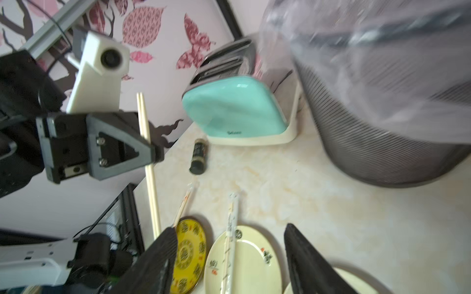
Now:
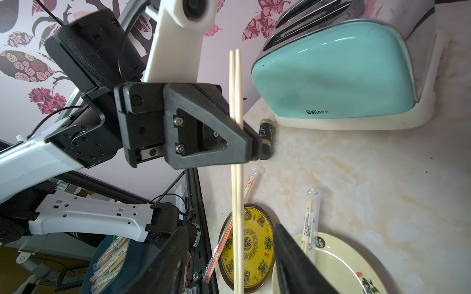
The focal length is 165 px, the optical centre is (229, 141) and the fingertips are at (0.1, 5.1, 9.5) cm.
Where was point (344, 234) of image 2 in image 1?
[254, 223]
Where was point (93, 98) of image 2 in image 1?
[2, 128]
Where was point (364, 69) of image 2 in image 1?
[254, 105]
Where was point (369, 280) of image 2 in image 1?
[267, 251]
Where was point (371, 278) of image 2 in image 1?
[268, 249]
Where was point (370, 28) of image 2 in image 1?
[252, 82]
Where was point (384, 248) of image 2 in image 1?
[276, 226]
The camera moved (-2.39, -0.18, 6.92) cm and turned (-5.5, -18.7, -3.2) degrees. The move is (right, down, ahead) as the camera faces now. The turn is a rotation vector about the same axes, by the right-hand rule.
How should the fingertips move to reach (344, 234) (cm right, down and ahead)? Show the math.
Same point in image 1: (254, 223)
Lens distortion: small
Corrected for the turn = (254, 223) rotated by (5.5, 18.7, 3.2) degrees = (307, 214)
Shift in x = 307 - 344 = -37 px
Pixels from centre = 307 - 229 = 78 px
Depth = (focal length * move right - pixels from centre * move ahead) / shift = (165 * (-2.39) - 78 * 6.92) / (-37) = (-394.35 - 539.76) / (-37) = -934.11 / (-37) = 25.2 cm
Right of the camera ~ 17.5 cm
Down from the camera ~ 13.3 cm
From the fingertips = (right, down, depth) - fingertips = (17.5, 13.3, 25.2) - (0.1, 5.1, 9.5) = (17.4, 8.2, 15.7) cm
If I closed now, would that point be between the fingertips? no
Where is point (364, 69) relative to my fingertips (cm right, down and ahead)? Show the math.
Same point in image 1: (254, 105)
Lens distortion: small
Corrected for the turn = (254, 105) rotated by (5.5, 18.7, 3.2) degrees = (319, 86)
Shift in x = 319 - 364 = -45 px
Pixels from centre = 319 - 229 = 90 px
Depth = (focal length * move right - pixels from centre * move ahead) / shift = (165 * (-2.39) - 90 * 6.92) / (-45) = (-394.35 - 622.8) / (-45) = -1017.15 / (-45) = 22.6 cm
Right of the camera ~ 18.5 cm
Down from the camera ~ -9.3 cm
From the fingertips = (right, down, depth) - fingertips = (18.5, -9.3, 22.6) - (0.1, 5.1, 9.5) = (18.4, -14.4, 13.1) cm
If I closed now, would that point be between the fingertips? no
